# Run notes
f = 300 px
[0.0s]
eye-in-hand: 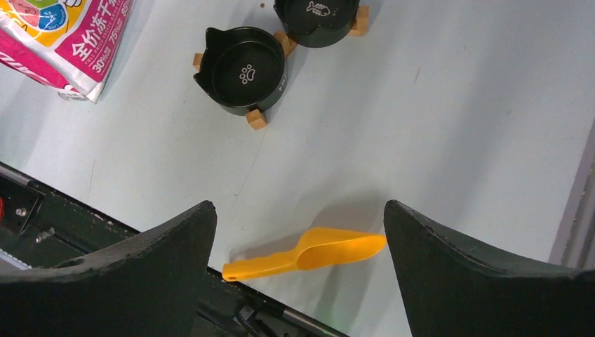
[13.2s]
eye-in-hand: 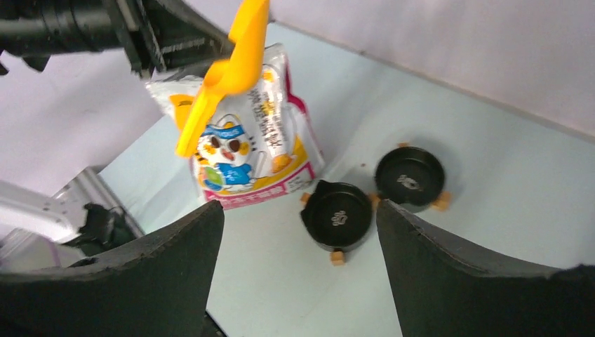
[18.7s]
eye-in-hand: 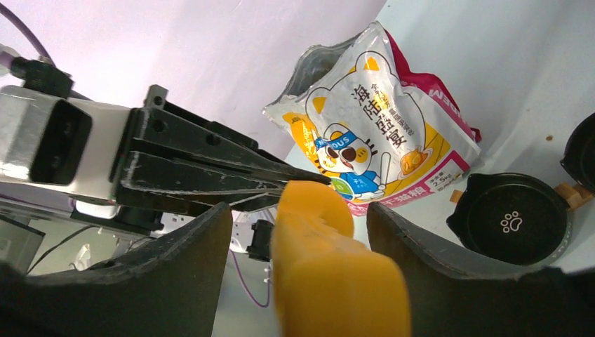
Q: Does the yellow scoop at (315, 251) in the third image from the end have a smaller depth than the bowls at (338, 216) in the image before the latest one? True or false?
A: True.
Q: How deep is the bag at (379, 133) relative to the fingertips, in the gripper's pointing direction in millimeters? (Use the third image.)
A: Approximately 241 mm.
